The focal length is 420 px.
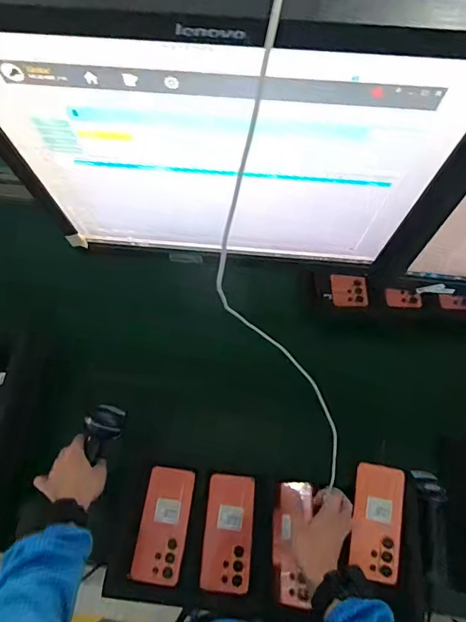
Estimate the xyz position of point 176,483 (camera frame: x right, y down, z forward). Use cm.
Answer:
(-9.4, 28.8, 70.6)

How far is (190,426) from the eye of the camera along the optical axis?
738mm

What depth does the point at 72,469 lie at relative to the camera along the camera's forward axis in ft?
2.064

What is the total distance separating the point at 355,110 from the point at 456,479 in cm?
75.2

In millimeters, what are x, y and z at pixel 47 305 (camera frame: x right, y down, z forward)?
(-354, -10, 807)

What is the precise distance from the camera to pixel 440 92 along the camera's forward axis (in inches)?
10.23

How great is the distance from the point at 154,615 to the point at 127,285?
0.583 metres

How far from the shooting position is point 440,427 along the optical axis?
33.19 inches

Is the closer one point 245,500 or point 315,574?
point 315,574

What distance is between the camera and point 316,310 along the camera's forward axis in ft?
3.067

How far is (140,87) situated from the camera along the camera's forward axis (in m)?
0.276

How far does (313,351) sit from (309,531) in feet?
1.335

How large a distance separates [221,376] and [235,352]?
0.049 metres

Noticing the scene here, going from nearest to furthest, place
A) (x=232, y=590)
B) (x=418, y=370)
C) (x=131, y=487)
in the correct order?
1. (x=232, y=590)
2. (x=131, y=487)
3. (x=418, y=370)

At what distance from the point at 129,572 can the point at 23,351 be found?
0.421 m

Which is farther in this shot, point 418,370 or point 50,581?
point 418,370

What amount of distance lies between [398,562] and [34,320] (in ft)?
2.421

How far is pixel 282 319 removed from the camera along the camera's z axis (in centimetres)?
92.8

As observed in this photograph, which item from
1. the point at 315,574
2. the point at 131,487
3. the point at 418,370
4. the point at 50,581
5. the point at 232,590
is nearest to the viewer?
the point at 50,581

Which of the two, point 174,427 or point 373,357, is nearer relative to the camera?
point 174,427

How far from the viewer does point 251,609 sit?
0.622 m

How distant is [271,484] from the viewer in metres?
0.695

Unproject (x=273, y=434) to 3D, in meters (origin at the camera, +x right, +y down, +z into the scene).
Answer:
(0.070, 0.210, 0.721)
